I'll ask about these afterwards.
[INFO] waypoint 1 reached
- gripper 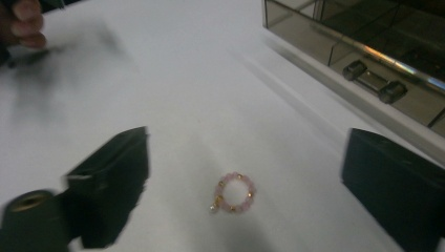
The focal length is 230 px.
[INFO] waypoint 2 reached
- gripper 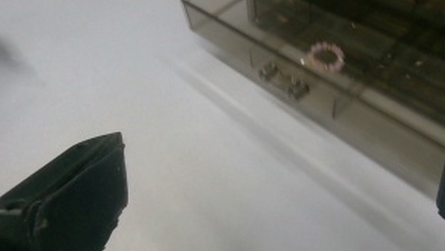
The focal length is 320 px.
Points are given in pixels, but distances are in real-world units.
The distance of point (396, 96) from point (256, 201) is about 0.139 metres.
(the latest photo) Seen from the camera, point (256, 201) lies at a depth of 0.200 metres.
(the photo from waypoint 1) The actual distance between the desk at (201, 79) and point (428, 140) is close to 0.188 metres.
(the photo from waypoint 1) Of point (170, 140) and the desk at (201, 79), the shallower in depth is point (170, 140).
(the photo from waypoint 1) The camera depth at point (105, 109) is 0.223 metres.
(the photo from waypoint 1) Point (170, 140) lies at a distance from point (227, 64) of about 0.103 metres.
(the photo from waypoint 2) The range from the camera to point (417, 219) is 0.177 metres.
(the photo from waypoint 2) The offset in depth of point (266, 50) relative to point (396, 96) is -0.033 metres.
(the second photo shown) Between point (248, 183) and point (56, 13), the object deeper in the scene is point (56, 13).
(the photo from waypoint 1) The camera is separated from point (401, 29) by 0.176 metres.
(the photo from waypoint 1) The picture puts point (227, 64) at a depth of 0.238 metres.
